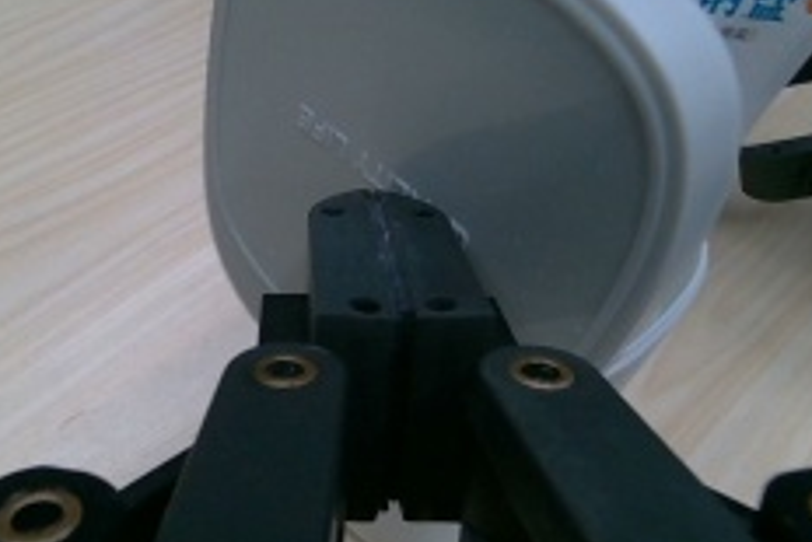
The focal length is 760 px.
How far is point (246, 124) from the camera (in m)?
0.12
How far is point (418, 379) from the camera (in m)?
0.08
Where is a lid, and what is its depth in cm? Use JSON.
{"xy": [470, 61], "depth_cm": 9.9}
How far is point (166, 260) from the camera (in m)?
0.27
